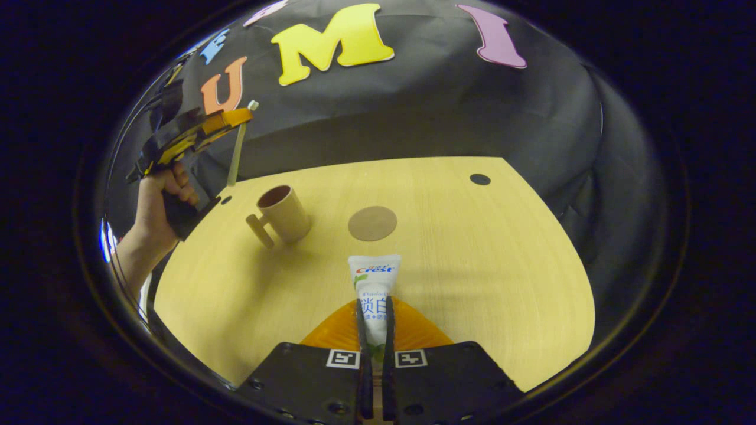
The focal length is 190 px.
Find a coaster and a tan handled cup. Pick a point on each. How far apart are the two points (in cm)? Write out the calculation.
Coaster: pixel (374, 220), depth: about 35.9 cm
Tan handled cup: pixel (279, 204), depth: about 28.6 cm
Gap in the image plane: about 16.1 cm
Depth gap = 35.9 - 28.6 = 7.3 cm
Distance = sqrt(gap in the image plane^2 + depth gap^2) = sqrt(16.1^2 + 7.3^2) = 17.7 cm
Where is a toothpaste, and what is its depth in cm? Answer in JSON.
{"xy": [374, 270], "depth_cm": 16.0}
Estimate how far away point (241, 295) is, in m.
0.253
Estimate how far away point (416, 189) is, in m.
0.411
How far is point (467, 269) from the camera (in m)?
0.250
